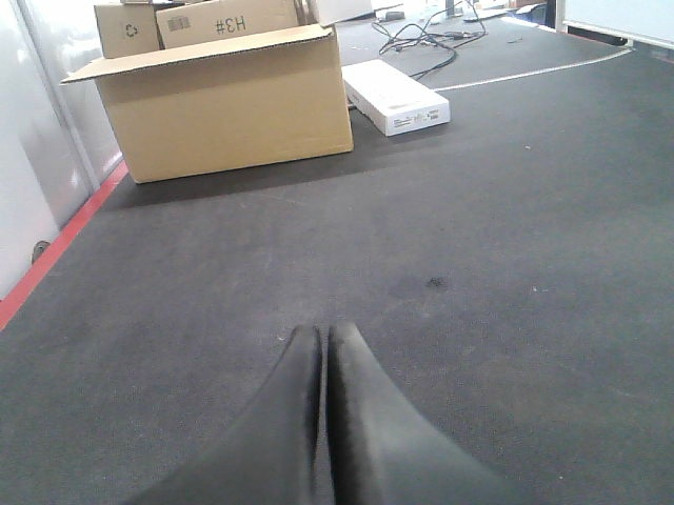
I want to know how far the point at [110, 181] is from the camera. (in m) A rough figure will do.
around 1.13 meters
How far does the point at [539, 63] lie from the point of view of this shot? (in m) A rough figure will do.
around 1.37 meters
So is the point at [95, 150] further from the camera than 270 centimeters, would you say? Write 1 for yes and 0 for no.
0
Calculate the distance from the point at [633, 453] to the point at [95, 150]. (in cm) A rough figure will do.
around 113 centimeters
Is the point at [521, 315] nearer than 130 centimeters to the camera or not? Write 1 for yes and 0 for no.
1
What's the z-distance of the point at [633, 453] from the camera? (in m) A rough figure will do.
around 0.37 meters
